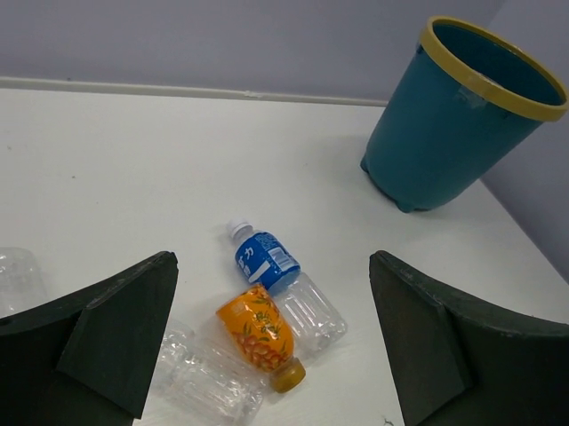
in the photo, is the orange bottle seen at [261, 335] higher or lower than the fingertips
The orange bottle seen at [261, 335] is lower in the photo.

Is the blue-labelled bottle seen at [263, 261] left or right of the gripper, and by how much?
2.3 centimetres to the left, approximately.

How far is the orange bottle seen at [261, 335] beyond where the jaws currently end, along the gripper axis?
About 5.5 centimetres.

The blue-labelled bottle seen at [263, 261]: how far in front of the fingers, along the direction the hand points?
The blue-labelled bottle seen at [263, 261]: 15.0 centimetres.

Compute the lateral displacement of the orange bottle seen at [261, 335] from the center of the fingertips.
Looks like 2.1 centimetres to the left.

